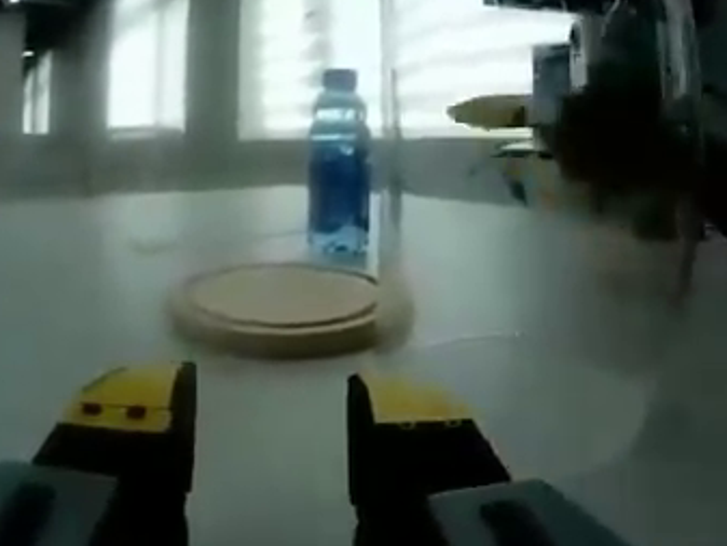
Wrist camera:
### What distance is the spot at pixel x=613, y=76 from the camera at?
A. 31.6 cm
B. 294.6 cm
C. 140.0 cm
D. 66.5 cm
A

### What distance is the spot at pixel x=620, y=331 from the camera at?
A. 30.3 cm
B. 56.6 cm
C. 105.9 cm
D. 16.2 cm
A

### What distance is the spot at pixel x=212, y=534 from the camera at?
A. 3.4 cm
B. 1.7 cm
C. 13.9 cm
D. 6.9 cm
C

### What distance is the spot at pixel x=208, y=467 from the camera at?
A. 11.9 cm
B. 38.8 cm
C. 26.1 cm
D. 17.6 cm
D

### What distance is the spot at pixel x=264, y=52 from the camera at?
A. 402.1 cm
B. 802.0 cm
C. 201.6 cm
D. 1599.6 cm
C

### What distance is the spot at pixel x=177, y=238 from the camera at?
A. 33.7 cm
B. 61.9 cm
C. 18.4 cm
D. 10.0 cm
B

